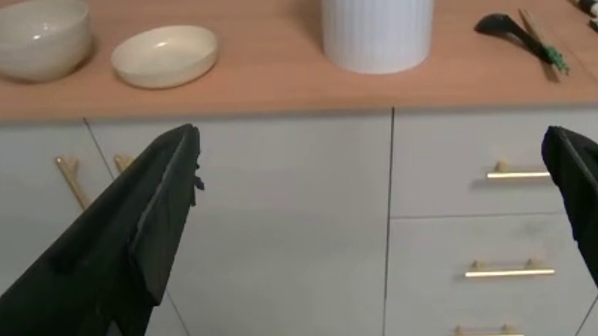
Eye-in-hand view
Q1. Depth to the drawers at (469,143), please.
A1. The depth of the drawers at (469,143) is 56.9 cm.

Q2. camera to point (231,6) longer than camera to point (328,111)? Reply YES or NO.
A2. YES

Q3. In this image, is point (257,127) over 30 cm away from the camera? Reply YES or NO.
A3. YES

Q4. When you look at this picture and think about how far things are from the camera, which would you say is nearer, point (326,222) or point (478,122)?
A4. Of point (326,222) and point (478,122), nearest the camera position is point (478,122).

Q5. Point (453,159) — depth?
A5. From the lens, point (453,159) is about 58.9 cm away.

